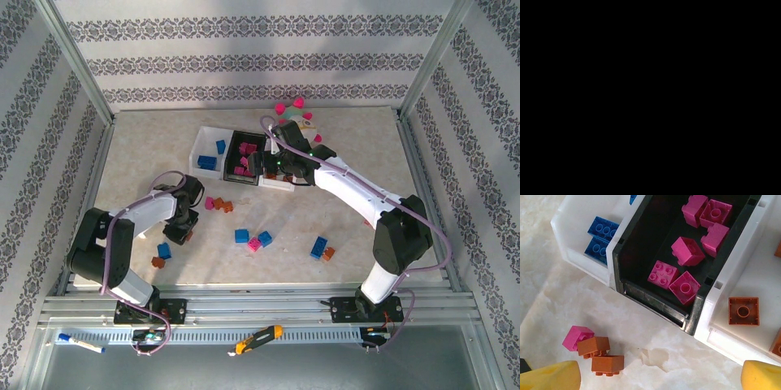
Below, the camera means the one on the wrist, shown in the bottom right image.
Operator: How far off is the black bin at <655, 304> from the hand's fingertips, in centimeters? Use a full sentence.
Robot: Measured from the fingertips, the black bin at <655, 304> is 15.8cm away.
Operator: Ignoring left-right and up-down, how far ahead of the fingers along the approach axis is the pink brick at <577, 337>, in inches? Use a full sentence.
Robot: The pink brick at <577, 337> lies ahead of the gripper tips, along the gripper axis, by 6.3in.
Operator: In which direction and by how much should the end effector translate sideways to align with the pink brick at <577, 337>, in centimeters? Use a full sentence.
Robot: The lateral offset of the pink brick at <577, 337> from the gripper fingertips is 11.5cm to the left.
